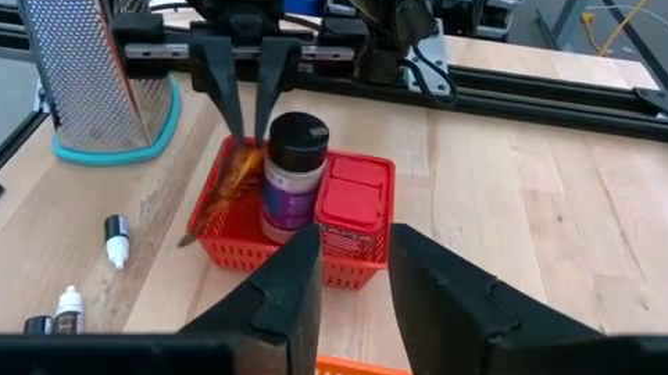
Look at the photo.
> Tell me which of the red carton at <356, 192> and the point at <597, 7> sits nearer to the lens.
Should be the red carton at <356, 192>.
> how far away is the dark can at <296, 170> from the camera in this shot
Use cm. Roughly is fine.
About 32 cm from the camera.
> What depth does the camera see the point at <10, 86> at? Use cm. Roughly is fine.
Depth: 174 cm.
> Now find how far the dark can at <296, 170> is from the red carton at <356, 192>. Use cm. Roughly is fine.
Estimated: 5 cm.
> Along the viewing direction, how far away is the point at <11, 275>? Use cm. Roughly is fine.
Close to 35 cm.
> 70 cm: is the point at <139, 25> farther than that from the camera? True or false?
false
